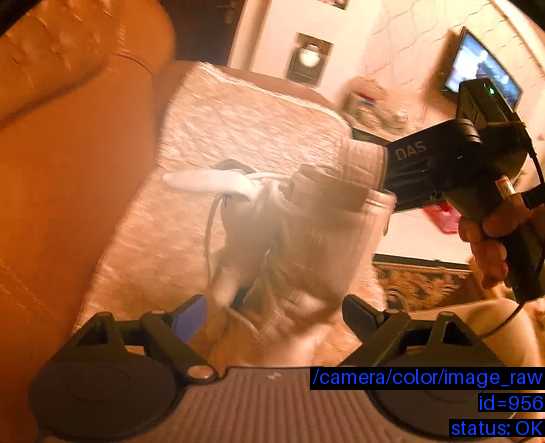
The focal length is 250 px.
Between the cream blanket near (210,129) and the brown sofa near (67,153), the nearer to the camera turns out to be the brown sofa.
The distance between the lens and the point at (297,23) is 1.163 m.
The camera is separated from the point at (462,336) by 0.070 m.
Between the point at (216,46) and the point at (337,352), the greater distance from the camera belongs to the point at (216,46).
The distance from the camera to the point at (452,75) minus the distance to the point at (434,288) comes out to 0.226 m.
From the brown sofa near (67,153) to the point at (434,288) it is 1.466 m.
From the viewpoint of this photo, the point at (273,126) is 0.614 m away.
